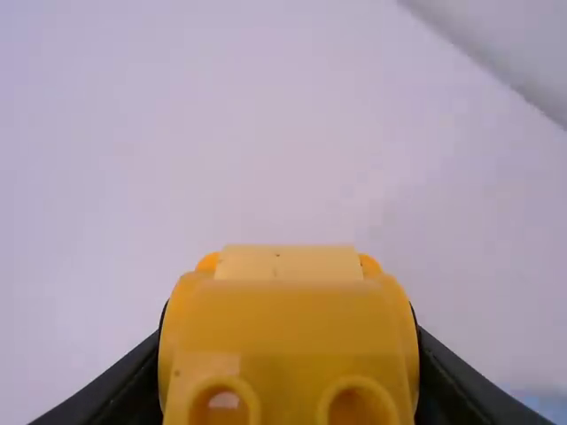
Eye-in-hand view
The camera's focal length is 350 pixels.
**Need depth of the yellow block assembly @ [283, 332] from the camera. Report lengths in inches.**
Roughly 2.4 inches from the viewpoint.

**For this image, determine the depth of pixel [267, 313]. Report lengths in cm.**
Looks like 6.4 centimeters.

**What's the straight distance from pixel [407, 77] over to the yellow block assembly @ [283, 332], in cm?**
I'd say 28.9 centimeters.

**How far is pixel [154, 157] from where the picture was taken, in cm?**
That's 22.8 centimeters.

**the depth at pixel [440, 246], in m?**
Looks like 0.240 meters.

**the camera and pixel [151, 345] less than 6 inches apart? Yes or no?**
Yes.

